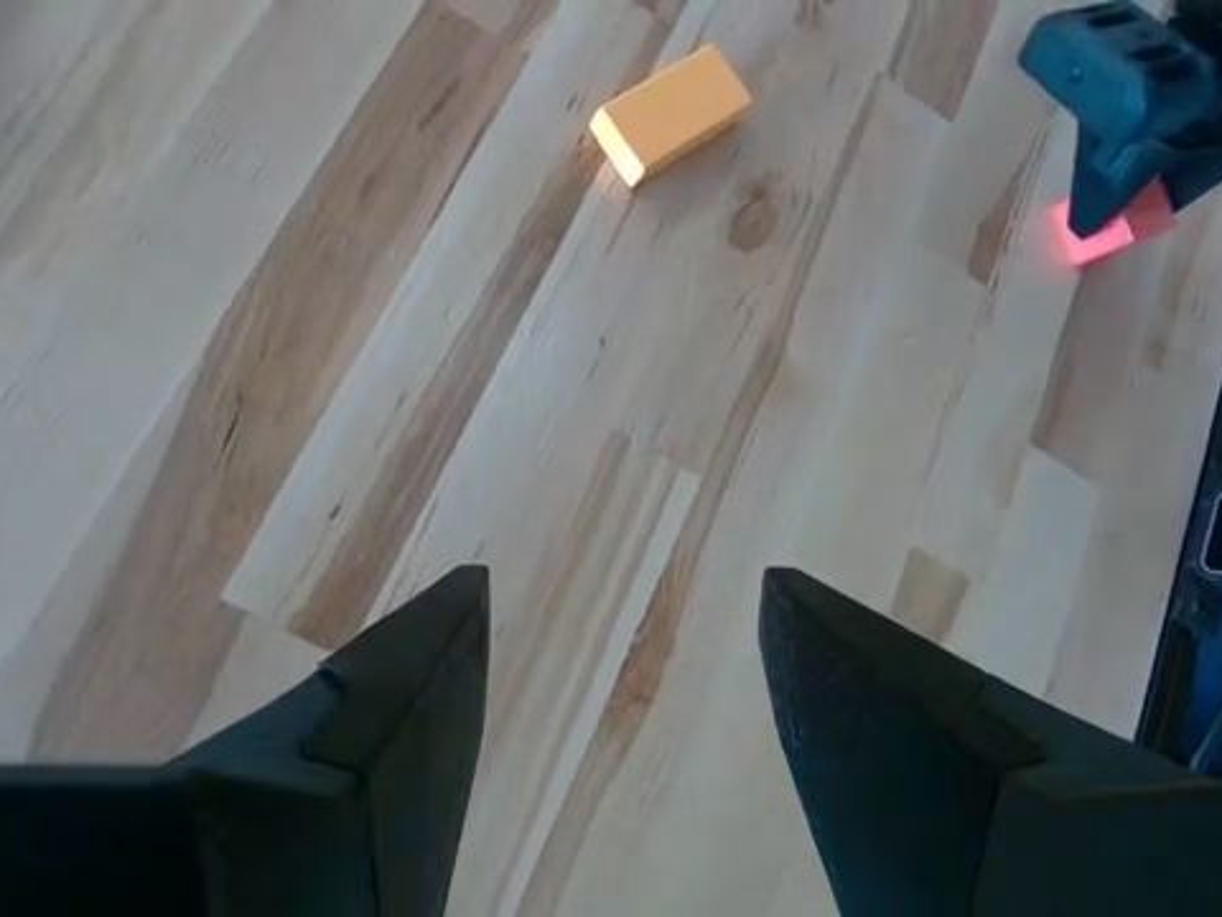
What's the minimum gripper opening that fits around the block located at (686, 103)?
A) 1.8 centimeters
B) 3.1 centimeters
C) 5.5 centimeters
B)
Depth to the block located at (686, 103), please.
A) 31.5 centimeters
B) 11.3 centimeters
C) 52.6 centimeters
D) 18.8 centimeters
A)
